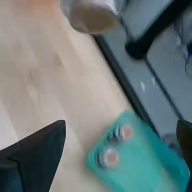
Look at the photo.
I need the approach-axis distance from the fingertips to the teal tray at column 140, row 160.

8.3 in

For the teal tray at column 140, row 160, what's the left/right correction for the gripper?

2.8 in right

